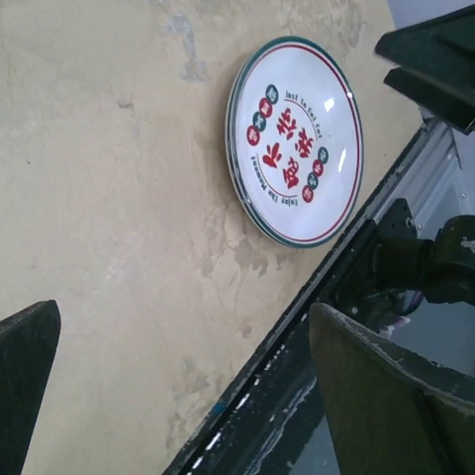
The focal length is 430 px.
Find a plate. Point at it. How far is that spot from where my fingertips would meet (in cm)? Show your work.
Where the fingertips would meet: at (182, 310), depth ≈ 14.8 cm
Plate: at (292, 134), depth ≈ 42.6 cm
Forward = object depth - fingertip depth = 42.6 - 14.8 = 27.8 cm
Right of the fingertips ≈ 9.6 cm
Down from the fingertips ≈ -13.0 cm
Total distance = √(forward² + right² + down²) = √(27.8² + 9.6² + (-13.0)²) = 32.2 cm
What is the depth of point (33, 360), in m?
0.124
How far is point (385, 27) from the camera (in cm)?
55.7
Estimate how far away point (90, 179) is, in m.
0.307
